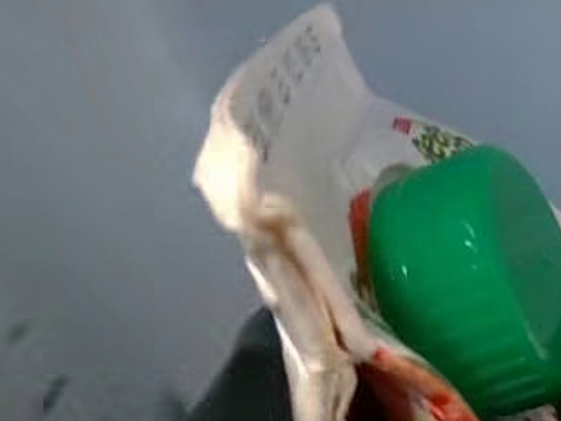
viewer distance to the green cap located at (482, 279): 66 mm
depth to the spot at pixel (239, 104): 67 mm
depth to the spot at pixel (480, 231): 67 mm
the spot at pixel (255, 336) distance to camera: 71 mm
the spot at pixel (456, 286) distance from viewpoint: 67 mm
